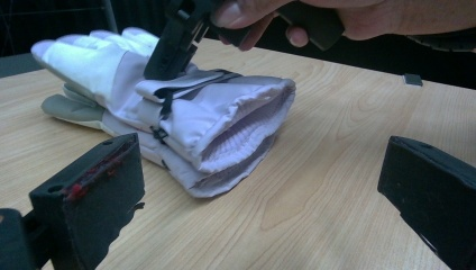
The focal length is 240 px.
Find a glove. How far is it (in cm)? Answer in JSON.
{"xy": [213, 113], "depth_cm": 17.0}
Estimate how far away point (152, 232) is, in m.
0.150
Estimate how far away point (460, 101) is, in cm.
29.7
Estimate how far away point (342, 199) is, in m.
0.171
